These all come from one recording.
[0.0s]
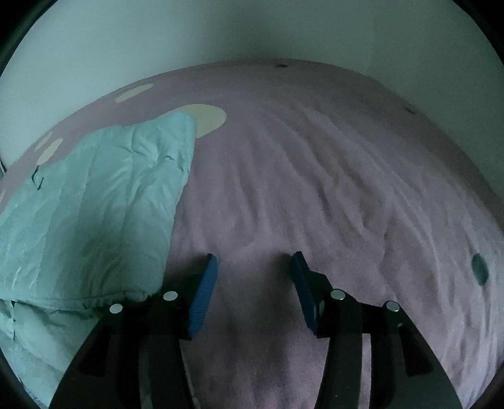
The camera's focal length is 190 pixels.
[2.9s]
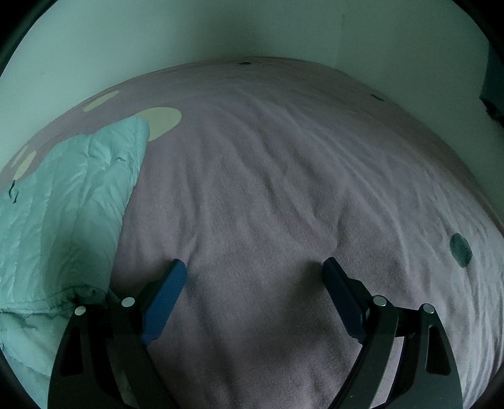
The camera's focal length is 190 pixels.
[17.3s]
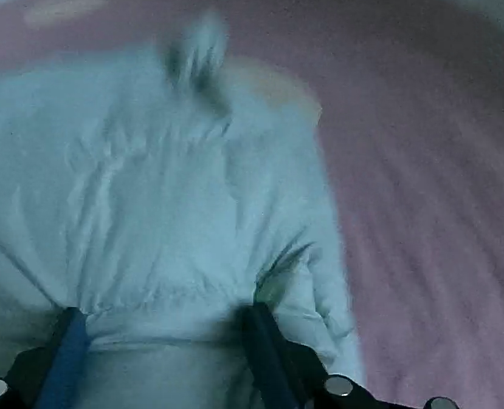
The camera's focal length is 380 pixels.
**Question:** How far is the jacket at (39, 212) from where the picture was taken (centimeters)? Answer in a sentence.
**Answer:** Measured from the camera, the jacket at (39, 212) is 13 centimetres away.

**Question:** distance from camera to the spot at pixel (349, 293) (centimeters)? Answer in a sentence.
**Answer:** From where the picture was taken, the spot at pixel (349, 293) is about 15 centimetres away.

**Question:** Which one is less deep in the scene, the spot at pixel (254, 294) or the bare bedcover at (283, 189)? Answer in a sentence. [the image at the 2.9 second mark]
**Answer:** Between the spot at pixel (254, 294) and the bare bedcover at (283, 189), the one more in the foreground is the spot at pixel (254, 294).

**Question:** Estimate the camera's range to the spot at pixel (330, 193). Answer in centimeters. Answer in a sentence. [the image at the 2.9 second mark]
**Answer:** The spot at pixel (330, 193) has a depth from the camera of 15 centimetres.

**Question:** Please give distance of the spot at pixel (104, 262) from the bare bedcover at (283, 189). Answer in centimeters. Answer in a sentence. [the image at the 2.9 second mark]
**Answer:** The distance separating the spot at pixel (104, 262) and the bare bedcover at (283, 189) is roughly 14 centimetres.

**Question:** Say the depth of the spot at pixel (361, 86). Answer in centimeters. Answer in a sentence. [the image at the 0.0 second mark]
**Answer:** The estimated depth of the spot at pixel (361, 86) from the camera is 42 centimetres.

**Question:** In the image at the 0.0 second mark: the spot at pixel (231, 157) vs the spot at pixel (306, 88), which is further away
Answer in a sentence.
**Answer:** Of the pair the spot at pixel (231, 157) and the spot at pixel (306, 88), the one farther out is the spot at pixel (306, 88).

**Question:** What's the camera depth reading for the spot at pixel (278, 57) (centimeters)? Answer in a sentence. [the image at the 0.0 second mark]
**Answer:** From where the picture was taken, the spot at pixel (278, 57) is about 48 centimetres away.

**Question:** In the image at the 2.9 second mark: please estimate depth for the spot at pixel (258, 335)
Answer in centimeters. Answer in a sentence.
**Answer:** The picture puts the spot at pixel (258, 335) at a depth of 9 centimetres.

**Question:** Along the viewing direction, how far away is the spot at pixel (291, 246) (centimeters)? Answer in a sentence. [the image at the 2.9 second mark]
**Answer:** The camera depth at the spot at pixel (291, 246) is 12 centimetres.

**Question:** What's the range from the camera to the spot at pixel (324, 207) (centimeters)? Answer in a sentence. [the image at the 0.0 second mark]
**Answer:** The camera is separated from the spot at pixel (324, 207) by 16 centimetres.

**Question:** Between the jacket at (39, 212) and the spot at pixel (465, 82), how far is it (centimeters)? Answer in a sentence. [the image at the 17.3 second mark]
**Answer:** The spot at pixel (465, 82) and the jacket at (39, 212) sit about 37 centimetres from each other.

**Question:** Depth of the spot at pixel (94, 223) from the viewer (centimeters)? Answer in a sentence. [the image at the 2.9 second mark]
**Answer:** Along the camera's viewing axis, the spot at pixel (94, 223) is 9 centimetres out.

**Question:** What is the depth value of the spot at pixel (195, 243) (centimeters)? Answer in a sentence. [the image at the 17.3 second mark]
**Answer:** The camera sees the spot at pixel (195, 243) at a depth of 13 centimetres.

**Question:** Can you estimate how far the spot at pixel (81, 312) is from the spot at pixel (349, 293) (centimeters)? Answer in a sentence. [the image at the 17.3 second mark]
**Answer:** Going straight from the spot at pixel (349, 293) to the spot at pixel (81, 312) covers 10 centimetres.

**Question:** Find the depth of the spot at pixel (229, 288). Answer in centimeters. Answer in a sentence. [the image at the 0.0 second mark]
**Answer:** Measured from the camera, the spot at pixel (229, 288) is 12 centimetres away.

